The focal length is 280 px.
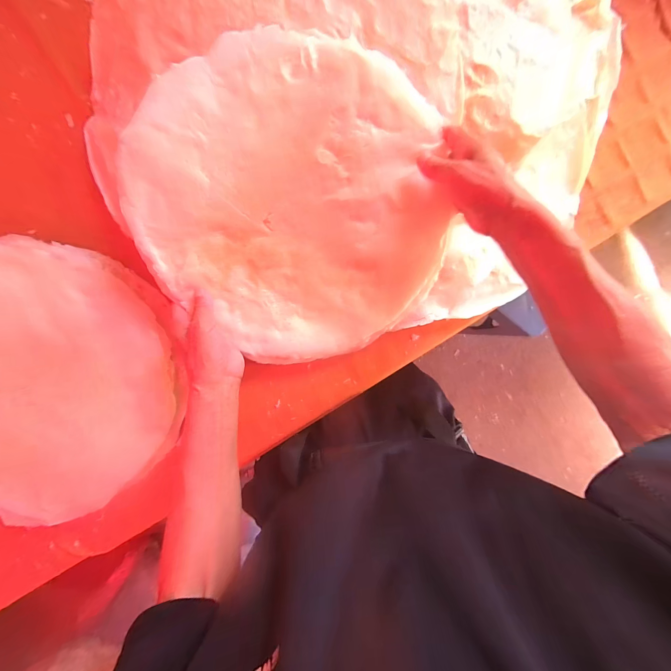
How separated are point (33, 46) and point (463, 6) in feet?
1.725

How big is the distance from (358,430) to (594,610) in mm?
248

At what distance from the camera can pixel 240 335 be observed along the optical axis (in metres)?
0.369

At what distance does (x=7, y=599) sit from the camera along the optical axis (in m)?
0.455

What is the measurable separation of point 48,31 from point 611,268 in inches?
80.14

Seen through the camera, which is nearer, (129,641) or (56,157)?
(129,641)

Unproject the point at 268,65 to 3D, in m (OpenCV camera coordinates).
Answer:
(-0.073, -0.295, 0.307)

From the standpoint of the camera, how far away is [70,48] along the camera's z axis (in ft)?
1.157

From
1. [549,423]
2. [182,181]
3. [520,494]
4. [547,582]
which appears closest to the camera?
[547,582]

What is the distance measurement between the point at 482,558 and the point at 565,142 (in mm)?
512

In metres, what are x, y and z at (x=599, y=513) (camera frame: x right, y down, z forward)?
(0.182, 0.123, 0.194)

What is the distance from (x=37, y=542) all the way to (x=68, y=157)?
1.838ft

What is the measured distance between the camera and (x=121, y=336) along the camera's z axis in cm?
38.9

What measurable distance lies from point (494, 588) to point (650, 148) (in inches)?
26.07

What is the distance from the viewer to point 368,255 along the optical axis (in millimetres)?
361

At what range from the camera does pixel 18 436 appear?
378mm

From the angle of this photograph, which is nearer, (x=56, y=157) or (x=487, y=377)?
(x=56, y=157)

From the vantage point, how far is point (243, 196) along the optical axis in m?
0.335

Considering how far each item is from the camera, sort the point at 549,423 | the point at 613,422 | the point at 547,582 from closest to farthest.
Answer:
1. the point at 547,582
2. the point at 613,422
3. the point at 549,423

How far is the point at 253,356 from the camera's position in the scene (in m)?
0.381

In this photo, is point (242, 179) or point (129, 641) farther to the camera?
point (242, 179)

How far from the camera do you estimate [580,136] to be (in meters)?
0.387

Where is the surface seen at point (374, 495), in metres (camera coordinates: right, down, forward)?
(0.033, 0.137, 0.241)
